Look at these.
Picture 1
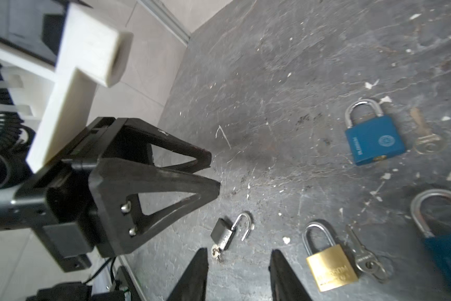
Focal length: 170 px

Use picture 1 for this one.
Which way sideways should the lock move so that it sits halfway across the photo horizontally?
Left
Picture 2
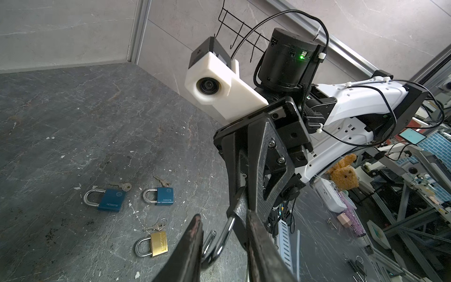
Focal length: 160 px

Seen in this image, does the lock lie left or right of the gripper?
Left
